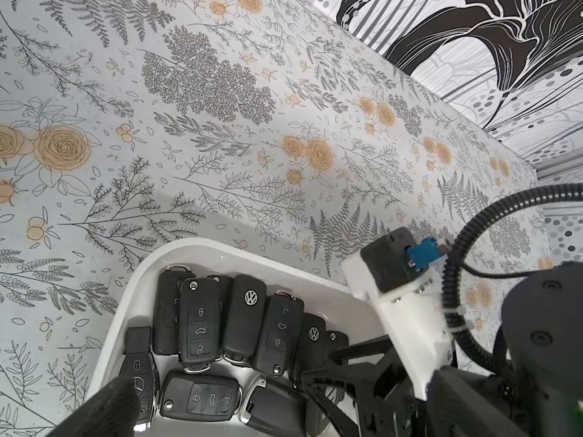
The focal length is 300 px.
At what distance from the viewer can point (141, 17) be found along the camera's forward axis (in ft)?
1.052

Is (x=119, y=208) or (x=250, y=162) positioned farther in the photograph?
(x=250, y=162)

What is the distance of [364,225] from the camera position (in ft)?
1.378

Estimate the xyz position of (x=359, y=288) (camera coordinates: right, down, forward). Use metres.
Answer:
(0.045, 0.044, 0.209)

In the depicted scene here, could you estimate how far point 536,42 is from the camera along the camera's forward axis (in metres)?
0.547

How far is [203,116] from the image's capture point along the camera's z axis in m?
0.331

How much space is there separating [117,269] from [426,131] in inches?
20.74

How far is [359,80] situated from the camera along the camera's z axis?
0.492m

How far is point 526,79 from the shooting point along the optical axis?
60.9 cm

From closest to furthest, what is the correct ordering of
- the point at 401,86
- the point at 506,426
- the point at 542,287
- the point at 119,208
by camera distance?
the point at 506,426, the point at 542,287, the point at 119,208, the point at 401,86

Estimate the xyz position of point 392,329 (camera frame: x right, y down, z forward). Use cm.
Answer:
(6.2, 6.4, 19.0)

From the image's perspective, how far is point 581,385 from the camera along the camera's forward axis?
0.348ft

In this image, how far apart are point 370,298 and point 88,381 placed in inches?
8.72

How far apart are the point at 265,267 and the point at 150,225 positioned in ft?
0.376

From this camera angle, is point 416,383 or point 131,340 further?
point 131,340

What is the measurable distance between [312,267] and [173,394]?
186 mm

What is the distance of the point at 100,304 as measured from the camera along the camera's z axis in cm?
24.4
